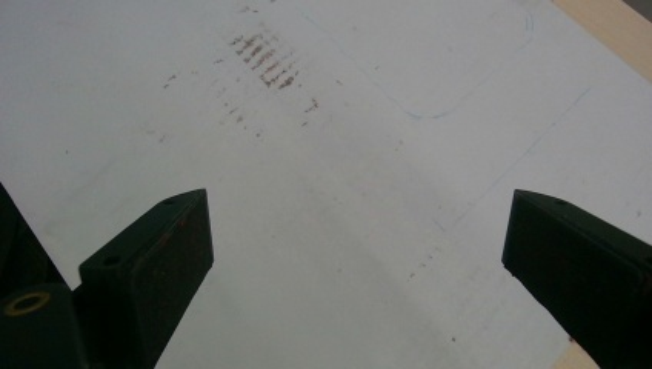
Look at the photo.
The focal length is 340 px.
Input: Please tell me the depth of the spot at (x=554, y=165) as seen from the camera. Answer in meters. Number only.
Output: 0.292
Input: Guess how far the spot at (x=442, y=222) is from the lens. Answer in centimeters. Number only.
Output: 27.5
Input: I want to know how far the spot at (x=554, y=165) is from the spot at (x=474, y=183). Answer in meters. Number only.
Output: 0.076
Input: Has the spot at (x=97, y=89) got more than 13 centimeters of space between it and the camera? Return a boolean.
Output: true
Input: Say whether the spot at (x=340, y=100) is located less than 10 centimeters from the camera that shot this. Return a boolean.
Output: false
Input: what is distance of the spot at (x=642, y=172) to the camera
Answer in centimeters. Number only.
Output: 29.3
